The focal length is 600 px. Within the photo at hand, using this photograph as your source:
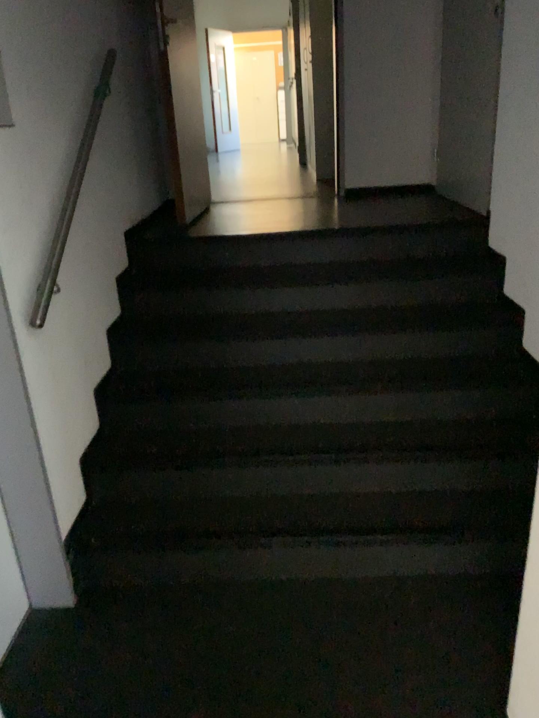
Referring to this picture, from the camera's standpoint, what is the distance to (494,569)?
2.10 m

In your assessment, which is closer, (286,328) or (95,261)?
(95,261)

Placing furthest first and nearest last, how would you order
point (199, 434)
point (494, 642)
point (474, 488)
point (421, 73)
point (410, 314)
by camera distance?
point (421, 73) → point (410, 314) → point (199, 434) → point (474, 488) → point (494, 642)

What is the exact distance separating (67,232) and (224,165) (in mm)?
2259

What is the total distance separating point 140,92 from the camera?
3.59 metres

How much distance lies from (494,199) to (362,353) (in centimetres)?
95

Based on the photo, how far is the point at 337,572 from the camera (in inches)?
85.2

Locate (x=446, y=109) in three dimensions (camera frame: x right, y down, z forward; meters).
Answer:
(1.04, -1.41, 3.52)

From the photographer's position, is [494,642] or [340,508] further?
[340,508]

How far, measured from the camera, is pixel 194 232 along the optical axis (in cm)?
347

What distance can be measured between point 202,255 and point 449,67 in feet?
5.89

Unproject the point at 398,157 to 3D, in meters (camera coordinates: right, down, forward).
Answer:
(0.89, -1.33, 4.11)

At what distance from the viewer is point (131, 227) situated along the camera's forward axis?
3.30m

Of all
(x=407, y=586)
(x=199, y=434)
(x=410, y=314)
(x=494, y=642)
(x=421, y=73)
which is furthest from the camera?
(x=421, y=73)

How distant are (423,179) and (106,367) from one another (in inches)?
103

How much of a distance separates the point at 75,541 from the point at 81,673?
446 millimetres

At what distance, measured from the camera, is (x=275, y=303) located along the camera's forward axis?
289 centimetres

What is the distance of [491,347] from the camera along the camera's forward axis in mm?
2658

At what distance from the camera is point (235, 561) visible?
2195mm

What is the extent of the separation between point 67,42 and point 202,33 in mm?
1719

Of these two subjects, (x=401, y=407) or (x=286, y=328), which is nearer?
(x=401, y=407)

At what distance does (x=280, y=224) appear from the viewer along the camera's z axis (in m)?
3.41

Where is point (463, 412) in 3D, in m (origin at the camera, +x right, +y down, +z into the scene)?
(0.81, 0.25, 2.50)
